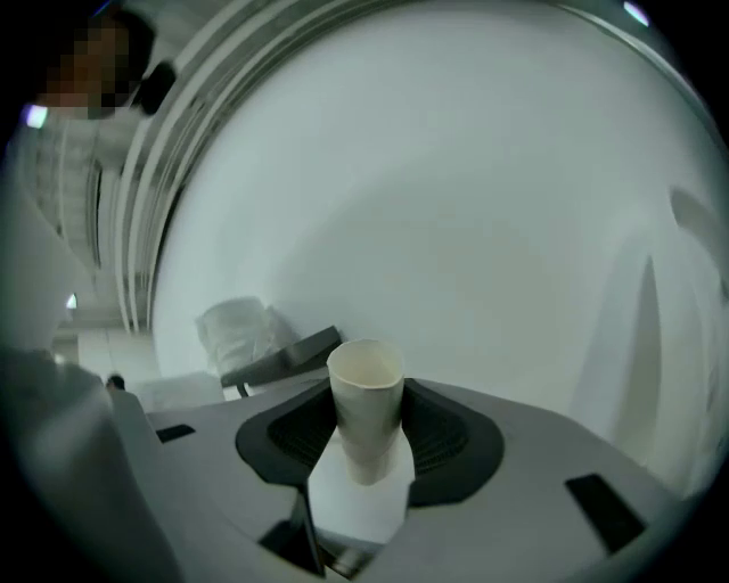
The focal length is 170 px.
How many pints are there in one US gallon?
Eight pints
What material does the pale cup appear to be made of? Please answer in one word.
Paper
In terms of depth, which comes first from the camera: the spot at 293,230 or the spot at 366,411? Use a full sentence.
Of the spot at 366,411 and the spot at 293,230, the one nearer the lens is the spot at 366,411.
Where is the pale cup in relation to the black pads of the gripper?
Between the two pads
How far away from the viewer does the spot at 475,300 sit? Use a full sentence.
The camera sees the spot at 475,300 at a depth of 16.7 cm.
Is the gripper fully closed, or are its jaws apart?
The gripper is partly open, with its jaws apart around an object.
Which is the more distant of the spot at 299,420 and the spot at 285,353? Use a full sentence.
Of the spot at 299,420 and the spot at 285,353, the one farther from the camera is the spot at 285,353.
